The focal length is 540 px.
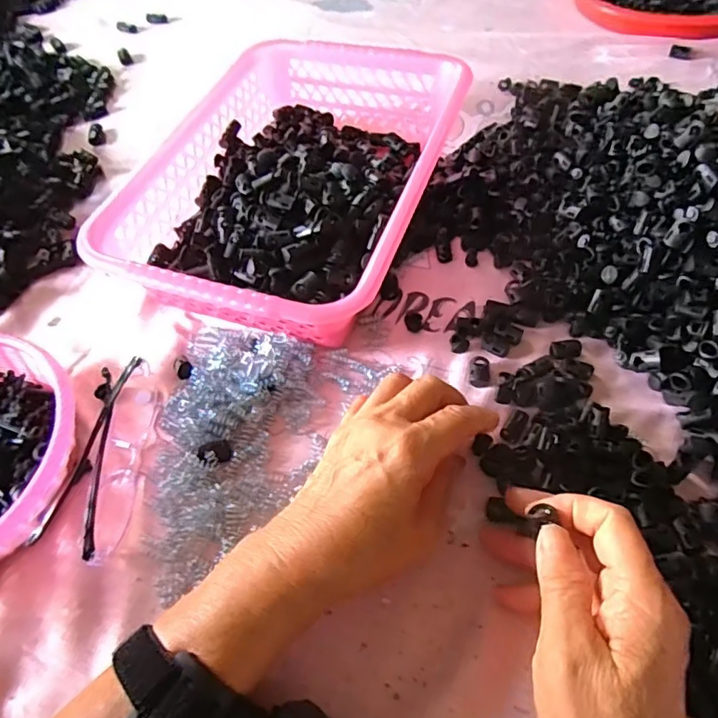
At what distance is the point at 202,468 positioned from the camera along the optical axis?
1.110 ft

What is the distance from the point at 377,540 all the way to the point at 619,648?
0.108 meters

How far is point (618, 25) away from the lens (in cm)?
60.9

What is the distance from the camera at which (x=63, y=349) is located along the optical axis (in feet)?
1.339

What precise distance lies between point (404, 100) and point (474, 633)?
1.458 feet

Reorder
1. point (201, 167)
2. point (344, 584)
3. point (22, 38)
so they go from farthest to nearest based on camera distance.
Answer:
point (22, 38)
point (201, 167)
point (344, 584)

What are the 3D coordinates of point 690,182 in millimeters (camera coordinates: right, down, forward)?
(223, -119, 358)

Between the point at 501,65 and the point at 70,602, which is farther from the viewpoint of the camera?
the point at 501,65

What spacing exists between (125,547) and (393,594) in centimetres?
16.2

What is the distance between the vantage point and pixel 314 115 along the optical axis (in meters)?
0.527

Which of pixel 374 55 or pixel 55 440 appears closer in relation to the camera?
pixel 55 440

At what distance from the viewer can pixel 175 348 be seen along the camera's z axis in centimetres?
40.1

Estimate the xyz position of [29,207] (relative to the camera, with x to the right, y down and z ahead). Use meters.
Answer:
(-0.298, -0.137, 0.490)

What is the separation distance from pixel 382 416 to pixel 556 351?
0.495ft

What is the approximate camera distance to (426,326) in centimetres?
39.8

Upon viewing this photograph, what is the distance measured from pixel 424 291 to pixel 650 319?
0.160 meters

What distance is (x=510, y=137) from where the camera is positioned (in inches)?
18.43

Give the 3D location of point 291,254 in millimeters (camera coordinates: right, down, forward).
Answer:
(-48, -74, 379)

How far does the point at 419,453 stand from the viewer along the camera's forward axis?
0.265 meters

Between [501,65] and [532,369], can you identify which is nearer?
[532,369]

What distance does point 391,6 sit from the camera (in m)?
0.689

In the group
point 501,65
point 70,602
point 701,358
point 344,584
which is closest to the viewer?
point 344,584

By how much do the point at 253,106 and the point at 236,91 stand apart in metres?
0.023
